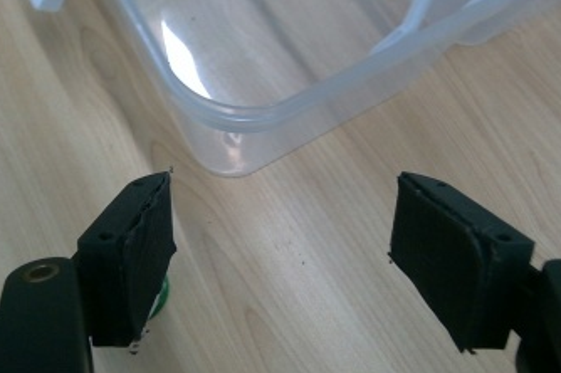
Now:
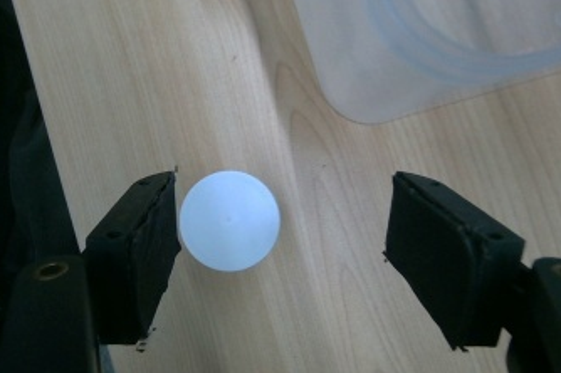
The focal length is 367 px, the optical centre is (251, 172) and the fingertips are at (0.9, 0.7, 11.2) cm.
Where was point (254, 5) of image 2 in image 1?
[121, 99]
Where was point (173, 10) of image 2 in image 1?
[49, 118]
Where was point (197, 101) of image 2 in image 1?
[83, 191]
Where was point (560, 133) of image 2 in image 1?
[400, 148]
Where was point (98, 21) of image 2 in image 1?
out of view
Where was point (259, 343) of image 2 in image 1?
out of view
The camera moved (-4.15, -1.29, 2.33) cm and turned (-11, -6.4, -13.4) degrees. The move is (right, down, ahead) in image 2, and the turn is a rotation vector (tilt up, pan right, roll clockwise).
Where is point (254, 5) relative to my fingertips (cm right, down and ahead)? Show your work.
In image 1: (121, 99)
Lens distortion: small
Corrected for the turn = (121, 99) rotated by (11, 6.4, 13.4) degrees = (188, 1)
Disparity in x = 188 - 254 = -66 px
Pixels from centre = 188 - 251 = -63 px
Depth = (focal length * move right - pixels from centre * move ahead) / disparity = (367 * (-4.15) - (-63) * 2.33) / (-66) = (-1523.05 - (-146.79)) / (-66) = -1376.26 / (-66) = 20.9 cm
Right of the camera = (x - centre x) * depth / focal length = (254 - 251) * 20.9 / 367 = 0.2 cm
Down from the camera = (y - centre y) * depth / focal length = (5 - 172) * 20.9 / 367 = -9.5 cm
Offset = (right, down, depth) - fingertips = (0.2, -9.5, 20.9) - (0.9, 0.7, 11.2) = (-0.7, -10.2, 9.7) cm
Between the fingers? no
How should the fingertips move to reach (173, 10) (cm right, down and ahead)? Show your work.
In image 1: (49, 118)
Lens distortion: small
Corrected for the turn = (49, 118) rotated by (11, 6.4, 13.4) degrees = (115, 6)
Disparity in x = 115 - 173 = -58 px
Pixels from centre = 115 - 251 = -136 px
Depth = (focal length * move right - pixels from centre * move ahead) / disparity = (367 * (-4.15) - (-136) * 2.33) / (-58) = (-1523.05 - (-316.88)) / (-58) = -1206.17 / (-58) = 20.8 cm
Right of the camera = (x - centre x) * depth / focal length = (173 - 251) * 20.8 / 367 = -4.4 cm
Down from the camera = (y - centre y) * depth / focal length = (10 - 172) * 20.8 / 367 = -9.2 cm
Offset = (right, down, depth) - fingertips = (-4.4, -9.2, 20.8) - (0.9, 0.7, 11.2) = (-5.3, -9.9, 9.6) cm
Between the fingers? no
